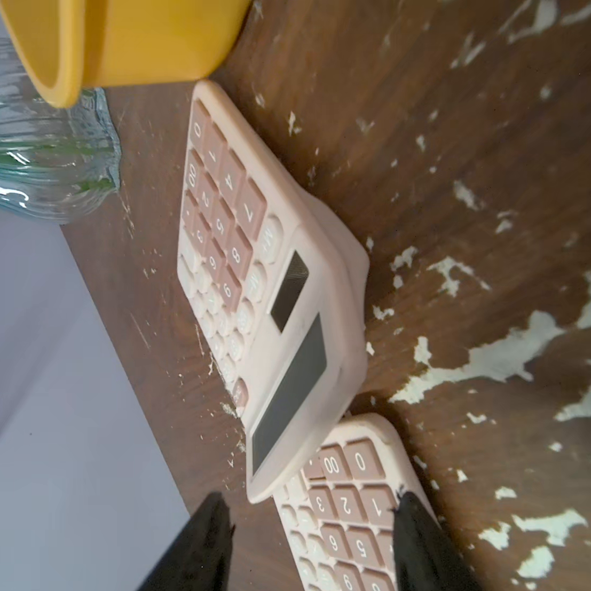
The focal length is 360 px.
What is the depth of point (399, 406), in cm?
14.1
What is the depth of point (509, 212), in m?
0.092
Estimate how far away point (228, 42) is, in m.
0.137
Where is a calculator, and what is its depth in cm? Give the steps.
Pixel: (270, 259)
Opposite edges: (213, 82), (326, 435)
Size in the image = √((326 - 213)² + (435 - 82)²) = 371 px
Real size ≈ 13.7 cm
Distance = focal length · real size / size in the image = 360 · 13.7 / 371 = 13.3 cm
